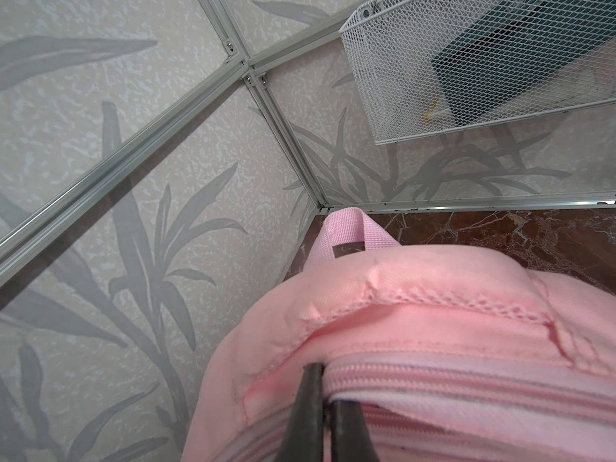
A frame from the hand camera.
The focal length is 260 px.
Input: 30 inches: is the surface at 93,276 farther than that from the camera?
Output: No
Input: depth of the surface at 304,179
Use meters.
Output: Somewhere near 0.746 meters.
